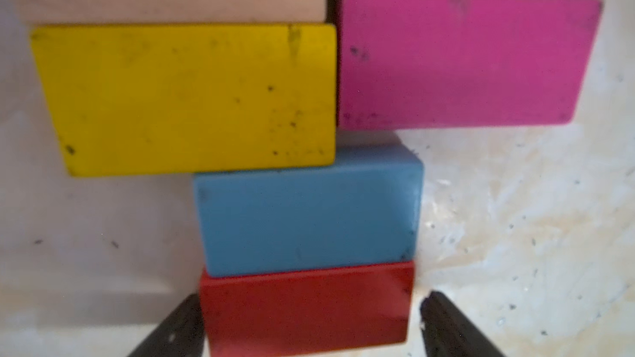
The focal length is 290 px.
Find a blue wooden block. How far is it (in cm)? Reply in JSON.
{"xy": [308, 218], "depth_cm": 7.5}
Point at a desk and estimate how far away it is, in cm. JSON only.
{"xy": [566, 247], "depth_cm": 10.6}
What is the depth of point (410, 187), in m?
0.075
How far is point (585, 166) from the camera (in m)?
0.096
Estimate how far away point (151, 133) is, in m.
0.064
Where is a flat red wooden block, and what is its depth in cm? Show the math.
Position in the image: (308, 315)
Edges: (203, 318), (409, 308)
Apparent size = √((409 - 203)² + (318 - 308)²) = 206 px
Actual size ≈ 6.0 cm
Depth = focal length · actual size / apparent size = 290 · 6.0 / 206 = 8.4 cm
